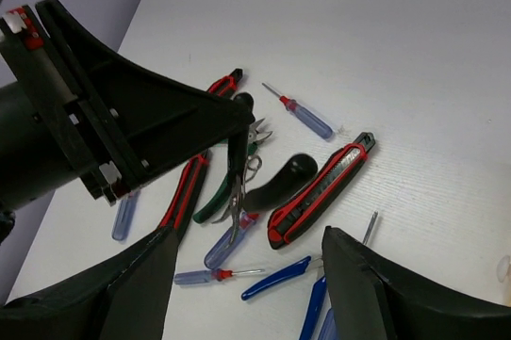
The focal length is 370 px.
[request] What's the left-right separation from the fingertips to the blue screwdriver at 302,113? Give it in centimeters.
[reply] 6.3cm right
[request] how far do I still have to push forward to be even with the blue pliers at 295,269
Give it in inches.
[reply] 4.2in
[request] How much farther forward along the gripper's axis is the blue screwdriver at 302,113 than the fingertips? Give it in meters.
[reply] 0.268m
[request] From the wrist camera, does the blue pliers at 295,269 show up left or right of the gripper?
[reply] Right
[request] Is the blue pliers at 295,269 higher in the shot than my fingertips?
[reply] No
